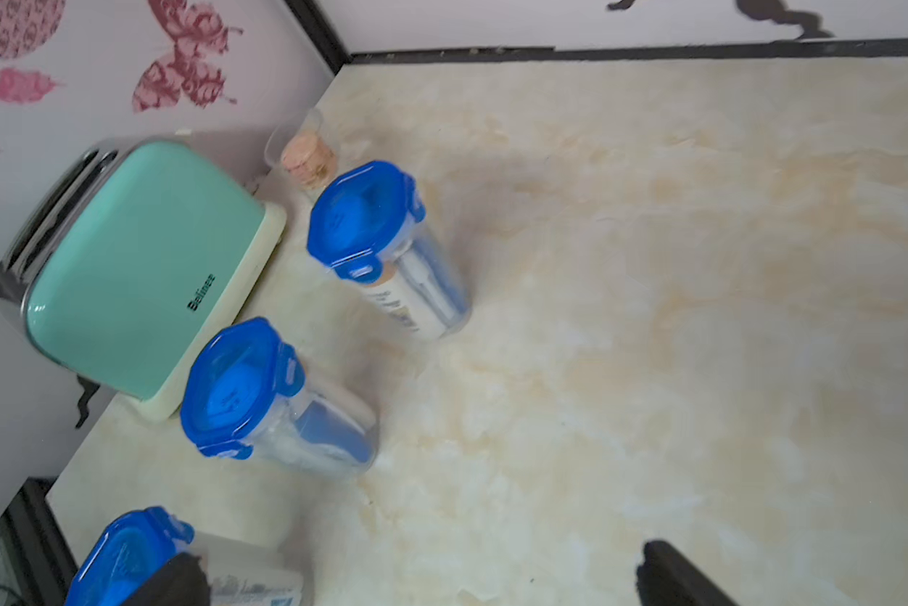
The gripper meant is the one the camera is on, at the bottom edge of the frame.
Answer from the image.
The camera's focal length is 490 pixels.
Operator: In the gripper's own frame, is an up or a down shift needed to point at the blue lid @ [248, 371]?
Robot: down
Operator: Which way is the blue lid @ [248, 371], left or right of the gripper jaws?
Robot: left
